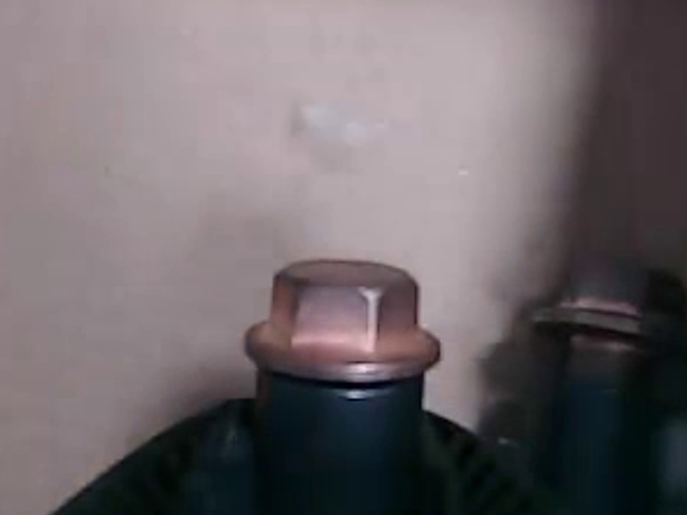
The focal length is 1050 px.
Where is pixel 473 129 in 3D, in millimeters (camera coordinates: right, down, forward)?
(23, -23, 188)

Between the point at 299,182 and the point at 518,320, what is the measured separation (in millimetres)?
46

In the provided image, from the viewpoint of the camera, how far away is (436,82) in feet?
0.626

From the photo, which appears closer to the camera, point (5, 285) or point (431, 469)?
point (431, 469)

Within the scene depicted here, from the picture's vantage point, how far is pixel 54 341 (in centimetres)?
18.6

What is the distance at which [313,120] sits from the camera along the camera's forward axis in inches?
7.52

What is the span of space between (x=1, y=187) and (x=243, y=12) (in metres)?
0.055

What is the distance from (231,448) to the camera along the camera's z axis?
124 mm

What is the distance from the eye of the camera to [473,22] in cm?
19.3

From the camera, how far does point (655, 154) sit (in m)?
0.186

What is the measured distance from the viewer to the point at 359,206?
0.613 feet

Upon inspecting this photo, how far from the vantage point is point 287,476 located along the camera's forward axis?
0.123 meters

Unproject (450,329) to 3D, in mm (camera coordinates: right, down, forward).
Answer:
(19, 13, 181)

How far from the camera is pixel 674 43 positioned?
19.0 cm

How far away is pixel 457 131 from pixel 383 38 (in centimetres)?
2.3

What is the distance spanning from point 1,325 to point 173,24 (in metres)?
0.063

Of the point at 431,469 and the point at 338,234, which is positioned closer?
the point at 431,469

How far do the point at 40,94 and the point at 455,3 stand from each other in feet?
0.257

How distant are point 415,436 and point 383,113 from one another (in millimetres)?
79

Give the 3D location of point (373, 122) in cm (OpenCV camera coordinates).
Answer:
(0.5, -2.4, 19.0)
